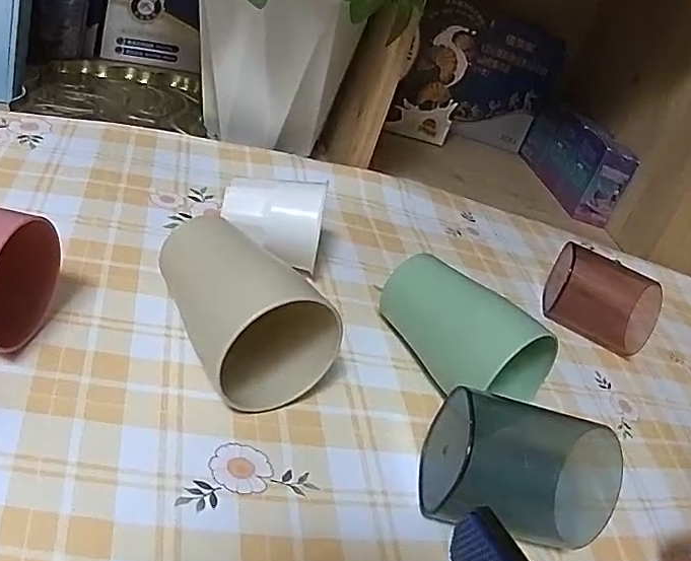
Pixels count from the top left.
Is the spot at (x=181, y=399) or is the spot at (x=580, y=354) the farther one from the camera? the spot at (x=580, y=354)
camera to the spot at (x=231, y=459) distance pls 28.6 centimetres
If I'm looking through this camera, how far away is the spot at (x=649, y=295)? 48.0 centimetres
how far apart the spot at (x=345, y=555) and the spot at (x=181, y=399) 11.4 centimetres
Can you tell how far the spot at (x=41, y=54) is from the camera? 66.5 centimetres
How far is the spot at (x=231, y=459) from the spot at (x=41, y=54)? 61.2 centimetres
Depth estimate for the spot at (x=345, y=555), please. 26.5 centimetres
